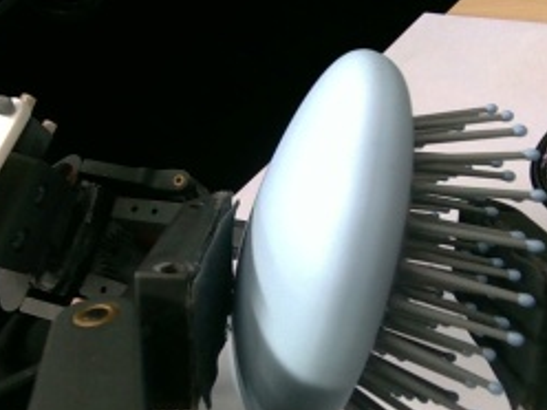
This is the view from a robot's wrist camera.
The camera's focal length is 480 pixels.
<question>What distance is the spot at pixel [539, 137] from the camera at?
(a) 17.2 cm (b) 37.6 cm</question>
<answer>(b) 37.6 cm</answer>
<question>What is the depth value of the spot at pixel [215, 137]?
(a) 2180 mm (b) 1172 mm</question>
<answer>(b) 1172 mm</answer>
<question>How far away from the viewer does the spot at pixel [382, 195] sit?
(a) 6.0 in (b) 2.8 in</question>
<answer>(b) 2.8 in</answer>
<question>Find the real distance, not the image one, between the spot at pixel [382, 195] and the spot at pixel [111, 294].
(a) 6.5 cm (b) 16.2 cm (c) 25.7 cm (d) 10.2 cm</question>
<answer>(b) 16.2 cm</answer>
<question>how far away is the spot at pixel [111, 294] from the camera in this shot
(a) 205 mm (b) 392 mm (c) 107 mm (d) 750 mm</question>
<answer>(a) 205 mm</answer>
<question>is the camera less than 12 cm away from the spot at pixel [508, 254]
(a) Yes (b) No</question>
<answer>(a) Yes</answer>
